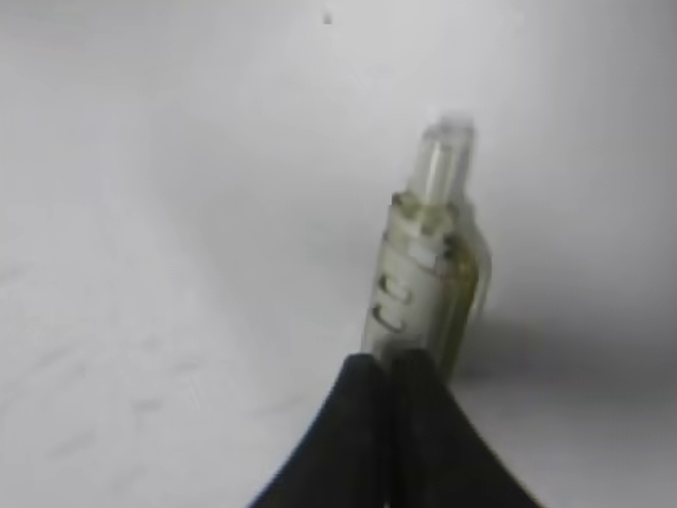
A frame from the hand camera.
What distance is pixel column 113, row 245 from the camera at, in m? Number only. 0.134
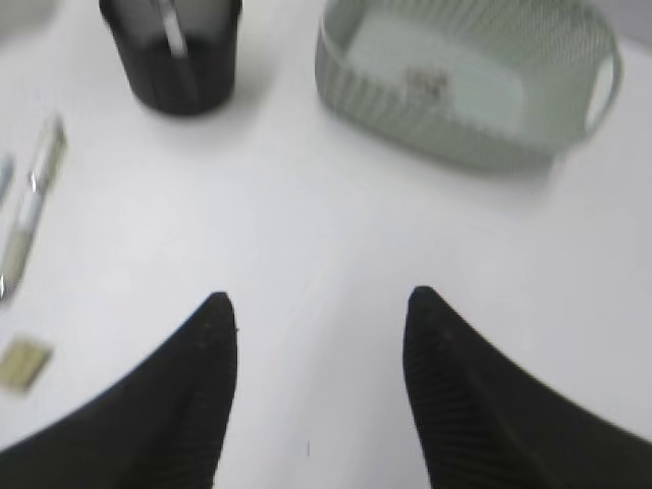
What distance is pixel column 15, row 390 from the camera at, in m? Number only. 0.299
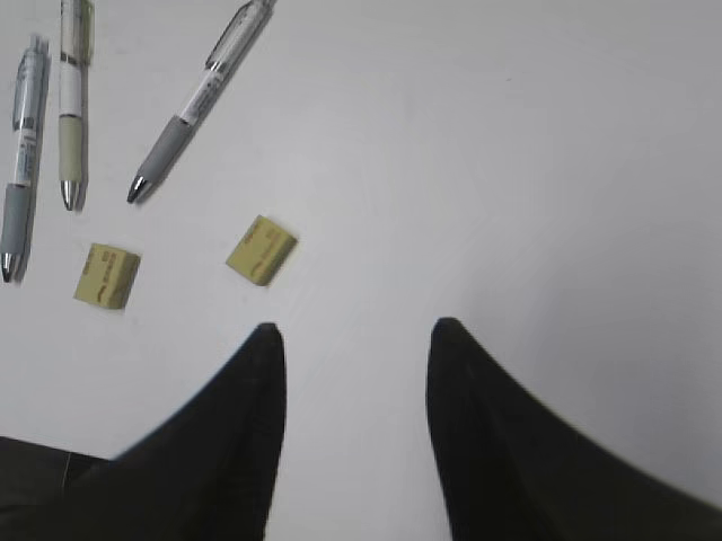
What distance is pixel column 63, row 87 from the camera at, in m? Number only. 0.308
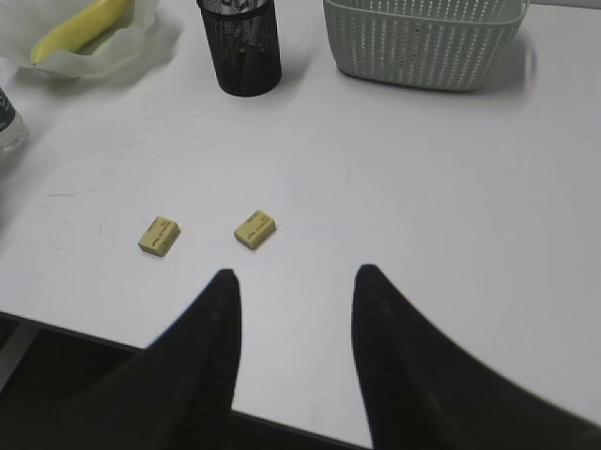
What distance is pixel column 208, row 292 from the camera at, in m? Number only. 0.102
